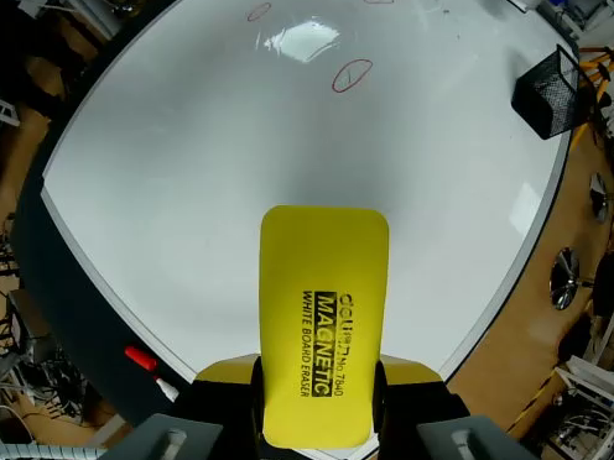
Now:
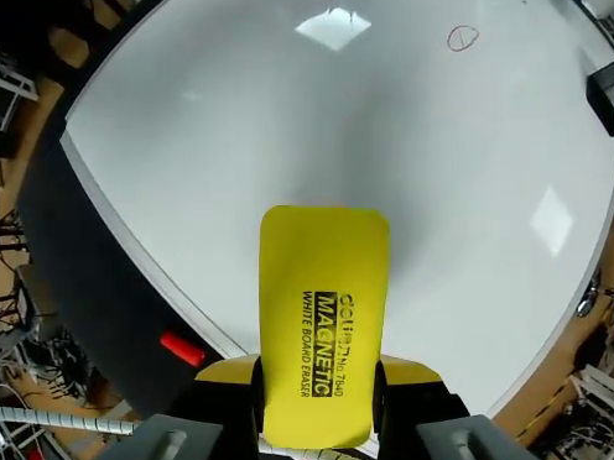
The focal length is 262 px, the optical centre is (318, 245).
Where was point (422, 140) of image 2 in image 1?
[293, 190]
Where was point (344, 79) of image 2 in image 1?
[232, 145]
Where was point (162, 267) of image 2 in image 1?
[121, 299]
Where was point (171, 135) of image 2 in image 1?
[118, 200]
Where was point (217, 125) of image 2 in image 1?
[146, 193]
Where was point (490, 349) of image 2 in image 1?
hidden
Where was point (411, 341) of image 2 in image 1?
hidden
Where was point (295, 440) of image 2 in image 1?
moved
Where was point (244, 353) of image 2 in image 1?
[179, 360]
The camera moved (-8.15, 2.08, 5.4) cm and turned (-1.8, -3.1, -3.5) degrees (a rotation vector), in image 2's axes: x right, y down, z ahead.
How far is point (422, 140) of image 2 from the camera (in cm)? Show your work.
Match in image 1: (293, 190)
Lens distortion: too large to triangulate
Depth by eye ≈ 16.7 cm
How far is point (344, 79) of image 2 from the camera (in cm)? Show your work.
Match in image 1: (232, 145)
Lens distortion: too large to triangulate
Depth by eye ≈ 16.7 cm
